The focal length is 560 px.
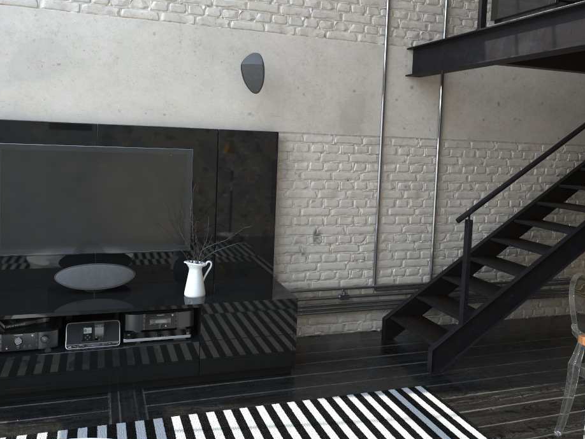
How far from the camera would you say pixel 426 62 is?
4.63m

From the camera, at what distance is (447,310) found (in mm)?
4529

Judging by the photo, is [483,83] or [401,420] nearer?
[401,420]

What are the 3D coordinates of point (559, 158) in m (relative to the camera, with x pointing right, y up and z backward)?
(2.62, 0.60, -5.50)

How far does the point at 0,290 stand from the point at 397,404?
2.77 metres

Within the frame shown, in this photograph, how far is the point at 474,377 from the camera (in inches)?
165

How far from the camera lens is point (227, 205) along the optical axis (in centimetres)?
440

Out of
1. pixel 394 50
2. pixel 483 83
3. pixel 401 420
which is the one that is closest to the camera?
pixel 401 420

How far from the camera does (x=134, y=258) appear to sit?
13.9ft

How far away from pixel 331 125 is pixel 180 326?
2019mm

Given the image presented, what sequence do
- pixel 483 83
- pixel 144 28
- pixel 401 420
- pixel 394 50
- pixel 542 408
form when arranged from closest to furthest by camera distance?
1. pixel 401 420
2. pixel 542 408
3. pixel 144 28
4. pixel 394 50
5. pixel 483 83

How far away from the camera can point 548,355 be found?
467 centimetres

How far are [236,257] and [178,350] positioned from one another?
3.05 ft

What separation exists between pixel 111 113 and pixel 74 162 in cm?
46

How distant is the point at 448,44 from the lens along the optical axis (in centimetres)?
432

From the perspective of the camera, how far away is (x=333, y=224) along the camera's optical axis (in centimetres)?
482

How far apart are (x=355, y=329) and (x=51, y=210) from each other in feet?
8.82

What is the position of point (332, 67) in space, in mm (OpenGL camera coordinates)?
(331, 1262, -4595)

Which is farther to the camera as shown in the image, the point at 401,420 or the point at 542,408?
the point at 542,408

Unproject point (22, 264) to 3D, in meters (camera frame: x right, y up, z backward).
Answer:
(-1.88, -0.31, -3.98)

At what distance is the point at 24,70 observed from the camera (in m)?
3.87

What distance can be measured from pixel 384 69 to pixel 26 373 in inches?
137

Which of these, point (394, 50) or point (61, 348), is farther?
point (394, 50)
